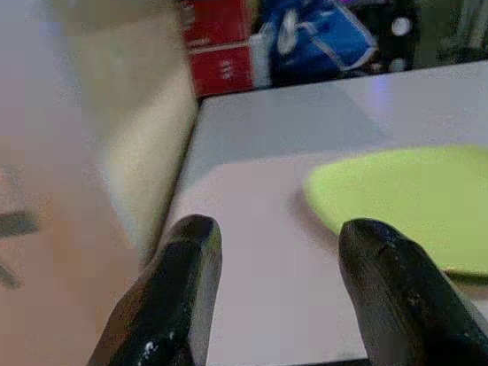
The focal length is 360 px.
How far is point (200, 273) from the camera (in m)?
0.070
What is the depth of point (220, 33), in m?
0.792
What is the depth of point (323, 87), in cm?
75.1
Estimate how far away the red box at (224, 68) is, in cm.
81.8
